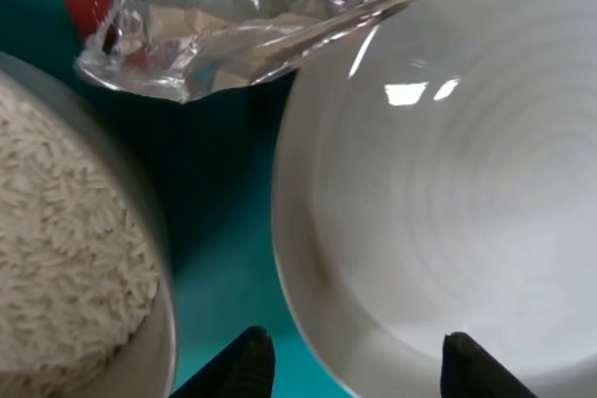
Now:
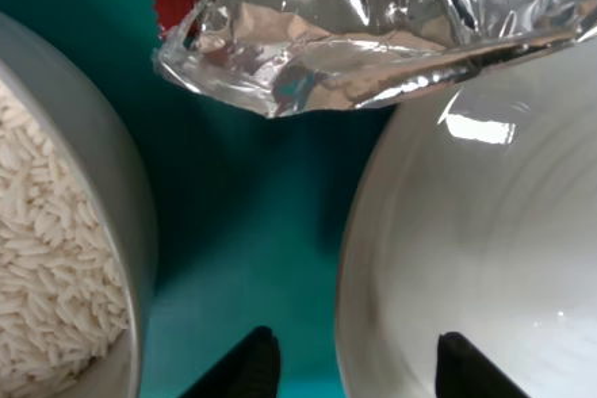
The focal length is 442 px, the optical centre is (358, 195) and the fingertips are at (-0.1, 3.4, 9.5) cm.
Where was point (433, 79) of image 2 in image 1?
[312, 50]
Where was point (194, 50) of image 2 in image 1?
[115, 54]
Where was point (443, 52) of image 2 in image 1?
[317, 25]
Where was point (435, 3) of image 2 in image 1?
out of view
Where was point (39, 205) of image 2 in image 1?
[56, 221]
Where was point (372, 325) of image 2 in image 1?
[325, 284]
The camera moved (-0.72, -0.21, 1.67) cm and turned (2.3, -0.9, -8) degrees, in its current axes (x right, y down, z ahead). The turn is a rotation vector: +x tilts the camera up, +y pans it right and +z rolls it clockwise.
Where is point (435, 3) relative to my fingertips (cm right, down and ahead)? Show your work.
Same point in image 1: out of view, so can't triangulate
Depth ≈ 7.6 cm
Right of the camera = (x - centre x) × depth / focal length = (435 - 358) × 7.6 / 442 = 1.3 cm
Down from the camera = (y - centre y) × depth / focal length = (3 - 195) × 7.6 / 442 = -3.3 cm
Offset = (right, down, depth) - fingertips = (1.3, -3.3, 7.6) - (-0.1, 3.4, 9.5) = (1.4, -6.7, -1.9) cm
If I closed now, would that point be between the fingertips? no
